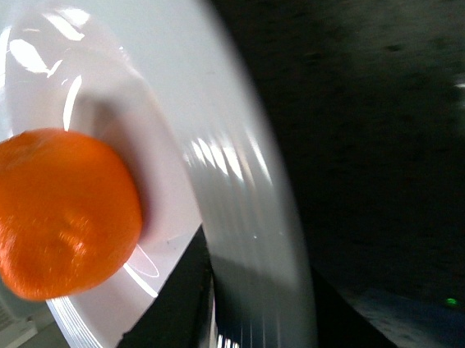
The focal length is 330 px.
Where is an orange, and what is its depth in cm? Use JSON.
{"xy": [55, 202], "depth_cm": 11.4}
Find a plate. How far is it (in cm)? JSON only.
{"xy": [104, 46], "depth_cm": 11.7}
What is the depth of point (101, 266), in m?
0.120
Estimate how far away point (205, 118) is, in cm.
6.3
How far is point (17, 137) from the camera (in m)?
0.134
